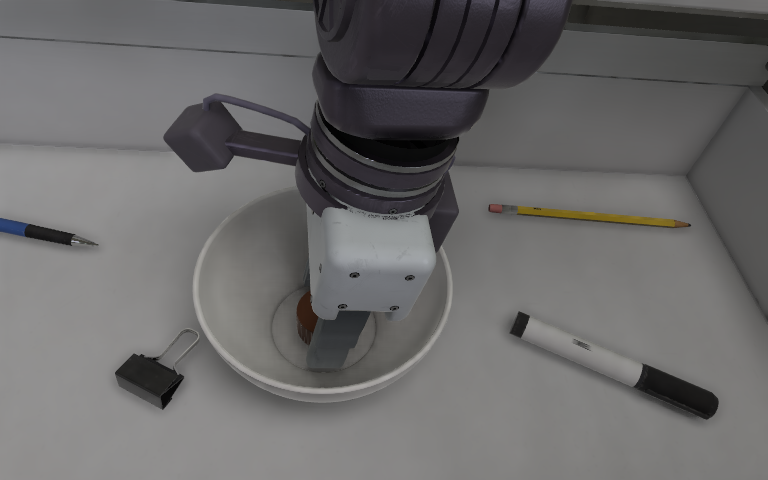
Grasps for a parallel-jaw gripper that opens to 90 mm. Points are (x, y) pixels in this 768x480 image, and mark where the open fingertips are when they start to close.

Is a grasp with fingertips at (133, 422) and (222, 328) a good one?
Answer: Yes

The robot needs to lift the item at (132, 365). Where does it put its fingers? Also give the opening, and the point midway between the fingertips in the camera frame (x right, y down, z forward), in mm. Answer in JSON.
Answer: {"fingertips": [[131, 432], [155, 323]], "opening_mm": 72, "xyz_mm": [-147, 83, 342]}

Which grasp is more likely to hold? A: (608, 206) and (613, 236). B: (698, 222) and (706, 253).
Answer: A

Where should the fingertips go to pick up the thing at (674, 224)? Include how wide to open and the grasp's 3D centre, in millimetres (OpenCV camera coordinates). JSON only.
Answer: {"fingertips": [[587, 199], [602, 241]], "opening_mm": 48, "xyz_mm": [178, -17, 471]}

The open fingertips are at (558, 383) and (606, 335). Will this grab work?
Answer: Yes

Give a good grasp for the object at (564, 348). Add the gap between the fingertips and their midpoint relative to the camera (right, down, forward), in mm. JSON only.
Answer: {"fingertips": [[600, 390], [611, 347]], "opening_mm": 37, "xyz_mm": [150, 87, 377]}

